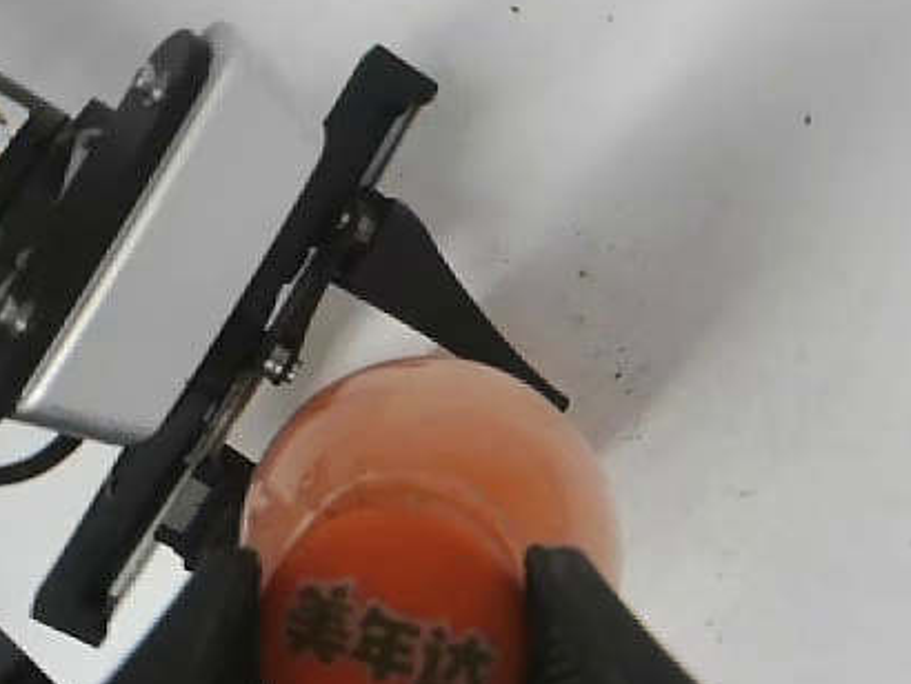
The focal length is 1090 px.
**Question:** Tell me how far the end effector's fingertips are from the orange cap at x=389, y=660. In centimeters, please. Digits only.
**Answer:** 0.7

